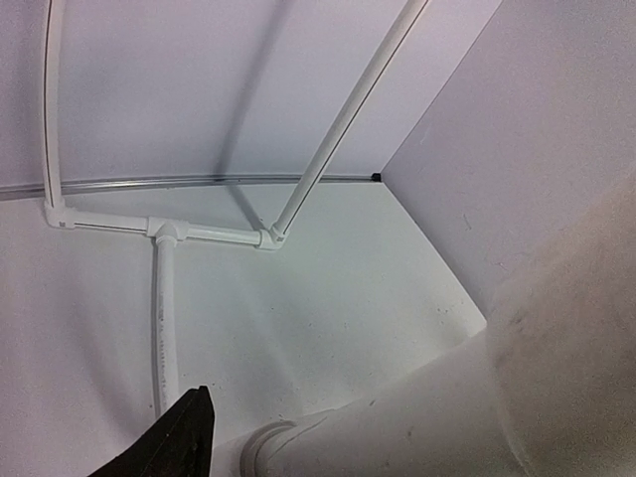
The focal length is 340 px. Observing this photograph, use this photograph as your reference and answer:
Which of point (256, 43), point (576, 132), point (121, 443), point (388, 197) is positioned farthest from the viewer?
point (388, 197)

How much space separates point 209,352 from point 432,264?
23.87 inches

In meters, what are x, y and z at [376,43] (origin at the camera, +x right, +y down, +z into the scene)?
(0.139, -0.396, 0.625)

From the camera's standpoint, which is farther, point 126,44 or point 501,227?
point 501,227

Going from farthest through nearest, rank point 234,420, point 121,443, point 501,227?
1. point 501,227
2. point 234,420
3. point 121,443

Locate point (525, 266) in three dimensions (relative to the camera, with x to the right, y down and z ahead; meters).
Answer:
(0.537, 0.086, 0.725)

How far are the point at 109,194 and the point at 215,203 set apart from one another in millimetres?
202

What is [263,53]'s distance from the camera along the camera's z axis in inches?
21.09

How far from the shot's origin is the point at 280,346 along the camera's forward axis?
487 mm

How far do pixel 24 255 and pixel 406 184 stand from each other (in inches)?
38.19

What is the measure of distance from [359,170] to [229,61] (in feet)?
1.868

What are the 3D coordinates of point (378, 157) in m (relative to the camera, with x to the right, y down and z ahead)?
(0.206, -0.225, 0.988)

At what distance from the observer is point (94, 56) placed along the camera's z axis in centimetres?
38.4

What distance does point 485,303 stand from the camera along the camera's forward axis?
0.801 metres

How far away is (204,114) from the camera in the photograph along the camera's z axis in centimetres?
58.0

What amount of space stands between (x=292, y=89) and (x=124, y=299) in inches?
19.25

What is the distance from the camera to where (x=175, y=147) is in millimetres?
600

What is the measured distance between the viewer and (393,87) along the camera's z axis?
766 millimetres

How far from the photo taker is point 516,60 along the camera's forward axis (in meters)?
0.671

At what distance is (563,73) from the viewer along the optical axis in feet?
1.906

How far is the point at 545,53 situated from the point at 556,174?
302mm

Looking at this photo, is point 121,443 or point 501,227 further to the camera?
point 501,227

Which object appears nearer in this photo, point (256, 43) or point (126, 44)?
point (126, 44)
